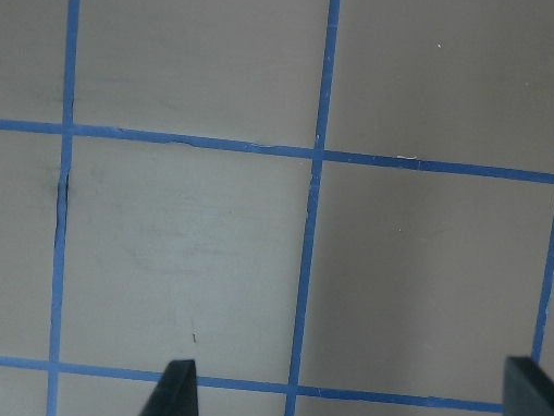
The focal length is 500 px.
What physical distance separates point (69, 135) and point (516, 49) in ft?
1.426

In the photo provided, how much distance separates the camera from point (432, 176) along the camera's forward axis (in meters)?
0.479

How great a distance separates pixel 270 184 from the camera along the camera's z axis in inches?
19.28

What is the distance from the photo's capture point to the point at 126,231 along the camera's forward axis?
504mm

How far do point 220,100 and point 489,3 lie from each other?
27.0cm

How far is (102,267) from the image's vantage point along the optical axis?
511mm

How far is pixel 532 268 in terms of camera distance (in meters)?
0.486

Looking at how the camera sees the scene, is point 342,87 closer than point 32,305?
Yes

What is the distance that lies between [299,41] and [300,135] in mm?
88

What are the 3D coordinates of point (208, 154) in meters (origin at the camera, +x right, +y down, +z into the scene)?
(-0.066, -0.052, 0.489)

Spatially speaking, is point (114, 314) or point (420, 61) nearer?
point (420, 61)

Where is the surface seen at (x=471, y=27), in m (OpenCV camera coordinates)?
(0.183, -0.170, 0.457)

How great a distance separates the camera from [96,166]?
1.630 ft

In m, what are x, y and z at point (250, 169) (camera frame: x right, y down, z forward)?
(-0.025, -0.038, 0.489)

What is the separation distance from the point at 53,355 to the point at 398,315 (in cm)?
34.8

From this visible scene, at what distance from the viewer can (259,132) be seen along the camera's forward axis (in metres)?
0.483

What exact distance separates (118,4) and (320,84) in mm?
203

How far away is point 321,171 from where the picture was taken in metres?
0.485

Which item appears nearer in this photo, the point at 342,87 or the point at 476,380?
the point at 342,87

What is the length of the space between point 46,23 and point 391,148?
347mm

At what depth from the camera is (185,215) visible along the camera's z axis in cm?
49.9
